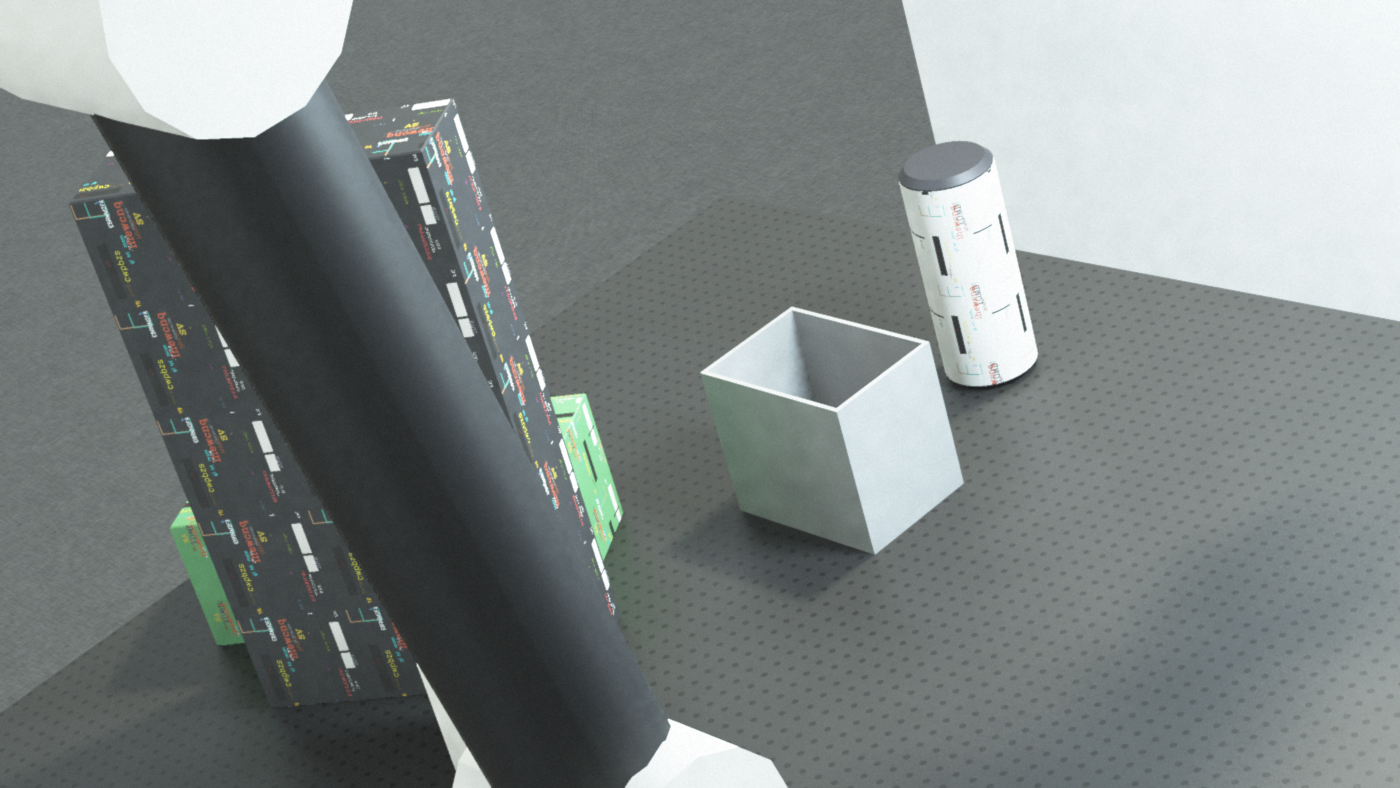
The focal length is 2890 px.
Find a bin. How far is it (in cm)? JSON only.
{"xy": [827, 451], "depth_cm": 148.7}
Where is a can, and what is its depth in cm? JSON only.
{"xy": [968, 264], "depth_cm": 157.7}
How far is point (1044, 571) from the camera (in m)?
1.453
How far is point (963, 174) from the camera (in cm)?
155.6
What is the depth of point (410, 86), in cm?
482.3
